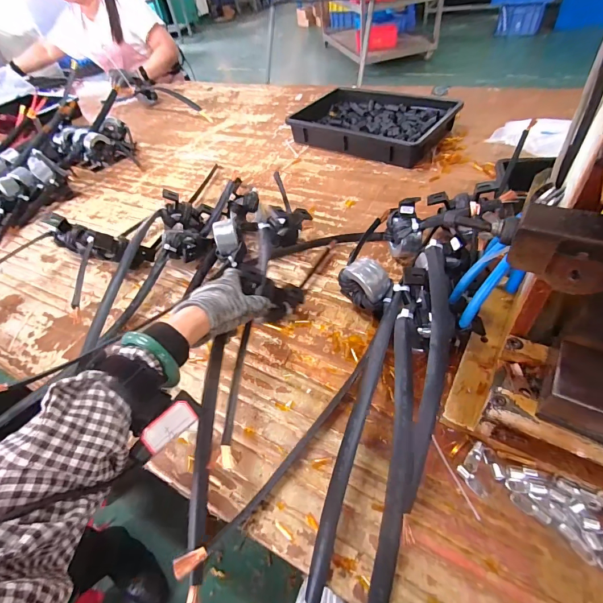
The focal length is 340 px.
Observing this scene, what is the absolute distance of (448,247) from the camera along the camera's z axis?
473mm

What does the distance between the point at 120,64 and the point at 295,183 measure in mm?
1446

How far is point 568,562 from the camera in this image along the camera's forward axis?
0.30 m

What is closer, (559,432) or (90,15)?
(559,432)

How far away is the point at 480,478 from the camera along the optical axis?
1.129 feet

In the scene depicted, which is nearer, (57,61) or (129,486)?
(129,486)

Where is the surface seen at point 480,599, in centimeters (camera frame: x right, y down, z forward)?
(15.0, 24.9, 28.6)

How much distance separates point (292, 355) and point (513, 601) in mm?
320

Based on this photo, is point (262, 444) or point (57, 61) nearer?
point (262, 444)

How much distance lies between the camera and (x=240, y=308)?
386 mm

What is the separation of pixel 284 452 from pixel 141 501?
0.94m

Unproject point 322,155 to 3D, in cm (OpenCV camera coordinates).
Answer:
(5.2, -36.3, 84.8)

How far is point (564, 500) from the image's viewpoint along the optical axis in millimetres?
314

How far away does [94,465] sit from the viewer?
24.9cm

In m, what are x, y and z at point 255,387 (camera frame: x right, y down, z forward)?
(-0.061, 0.113, 0.449)

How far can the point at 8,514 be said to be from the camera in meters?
0.21

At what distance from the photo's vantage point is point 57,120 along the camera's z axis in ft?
3.30

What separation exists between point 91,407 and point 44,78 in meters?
2.25

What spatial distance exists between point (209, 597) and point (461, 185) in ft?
3.72

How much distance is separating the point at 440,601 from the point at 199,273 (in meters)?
0.51

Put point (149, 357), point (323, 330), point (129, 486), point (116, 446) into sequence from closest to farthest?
point (116, 446) < point (149, 357) < point (323, 330) < point (129, 486)

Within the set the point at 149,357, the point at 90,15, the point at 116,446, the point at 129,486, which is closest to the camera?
the point at 116,446

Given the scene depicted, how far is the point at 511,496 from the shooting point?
0.33 m
